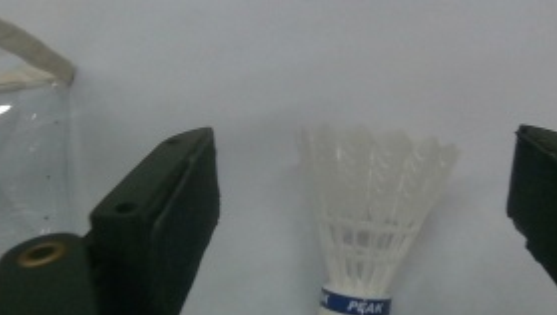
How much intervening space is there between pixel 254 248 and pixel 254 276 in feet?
0.036

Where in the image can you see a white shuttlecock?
(364,238)

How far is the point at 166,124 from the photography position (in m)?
0.205

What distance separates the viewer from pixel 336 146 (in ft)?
0.647

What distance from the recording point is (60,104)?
0.209m

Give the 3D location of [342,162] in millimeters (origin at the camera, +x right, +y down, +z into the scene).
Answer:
(29, 2, 194)

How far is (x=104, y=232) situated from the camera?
0.070 metres

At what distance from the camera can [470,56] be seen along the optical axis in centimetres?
21.6

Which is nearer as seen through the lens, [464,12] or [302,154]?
[302,154]

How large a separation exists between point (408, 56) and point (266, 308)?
0.453 feet

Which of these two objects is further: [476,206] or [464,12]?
[464,12]

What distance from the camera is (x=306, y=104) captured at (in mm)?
207

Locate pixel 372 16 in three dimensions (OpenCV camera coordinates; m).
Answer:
(0.051, -0.076, 0.226)

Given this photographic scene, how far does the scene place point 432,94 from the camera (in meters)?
0.208

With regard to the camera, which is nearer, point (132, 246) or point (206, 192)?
point (132, 246)

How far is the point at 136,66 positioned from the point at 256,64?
5.8cm

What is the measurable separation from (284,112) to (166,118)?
0.054 meters

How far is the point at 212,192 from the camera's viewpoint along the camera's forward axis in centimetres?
9.7
